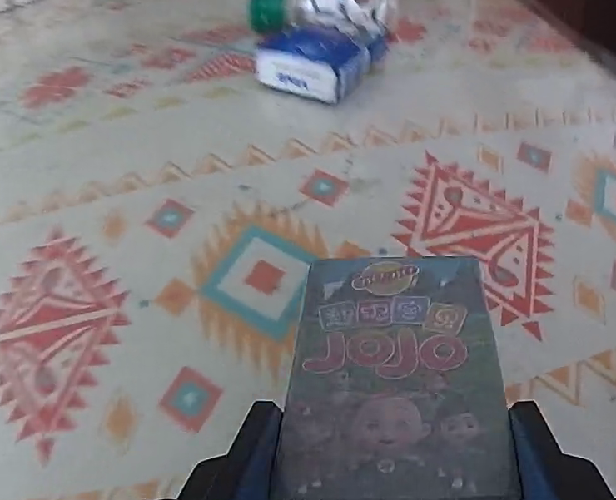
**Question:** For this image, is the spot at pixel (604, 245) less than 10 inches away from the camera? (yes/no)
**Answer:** Yes

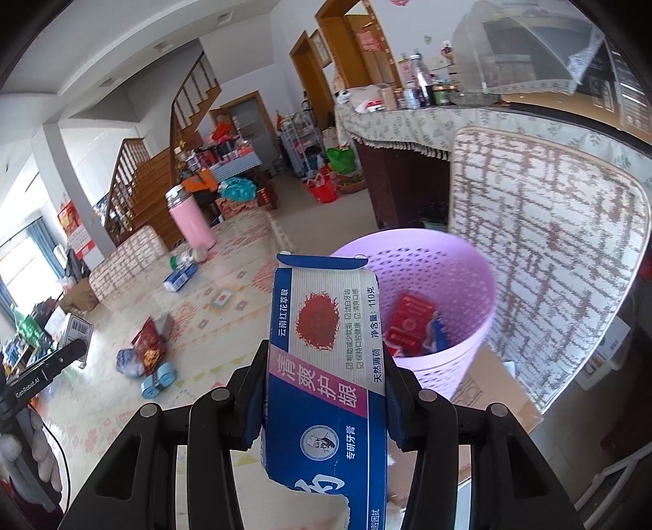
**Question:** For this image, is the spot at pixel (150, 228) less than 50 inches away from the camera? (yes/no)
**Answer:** Yes

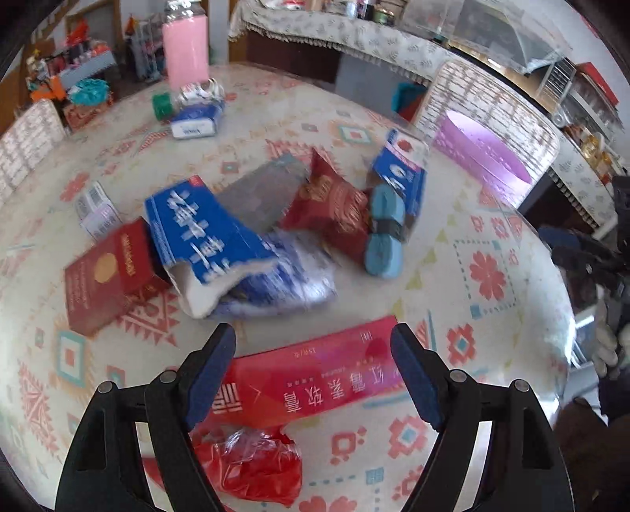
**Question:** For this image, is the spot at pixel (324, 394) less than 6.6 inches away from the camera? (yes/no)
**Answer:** Yes

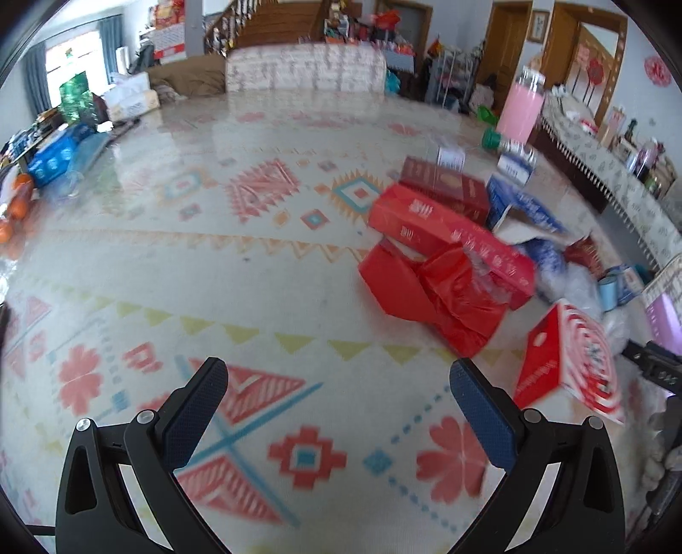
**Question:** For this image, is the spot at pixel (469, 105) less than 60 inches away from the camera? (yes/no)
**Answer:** No

